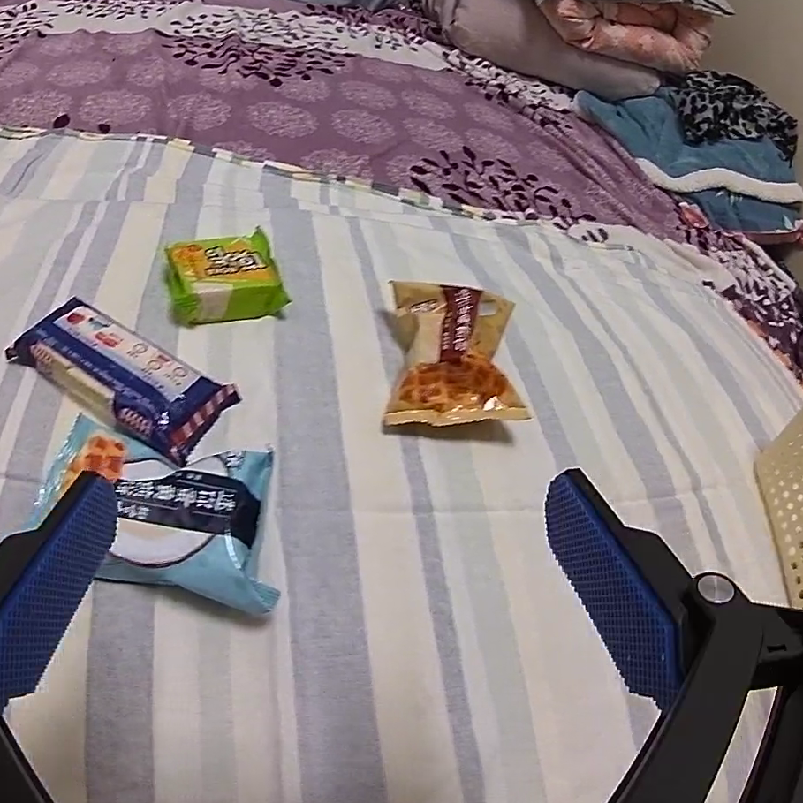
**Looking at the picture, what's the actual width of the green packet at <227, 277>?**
around 2.7 inches

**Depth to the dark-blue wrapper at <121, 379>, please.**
around 10.0 inches

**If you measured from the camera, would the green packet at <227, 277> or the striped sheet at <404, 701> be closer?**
the striped sheet

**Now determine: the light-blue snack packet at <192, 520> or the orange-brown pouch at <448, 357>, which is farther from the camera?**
the orange-brown pouch

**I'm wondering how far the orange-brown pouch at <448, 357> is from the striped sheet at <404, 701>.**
around 7.1 inches

